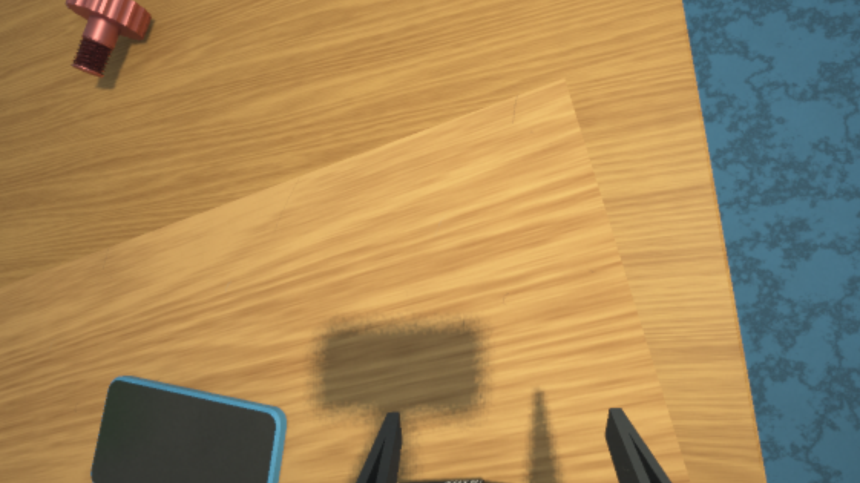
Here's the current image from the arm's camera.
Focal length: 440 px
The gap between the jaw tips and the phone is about 24 cm.
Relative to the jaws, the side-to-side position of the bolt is 28 cm left.
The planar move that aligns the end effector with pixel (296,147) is 12 cm left and 3 cm up.
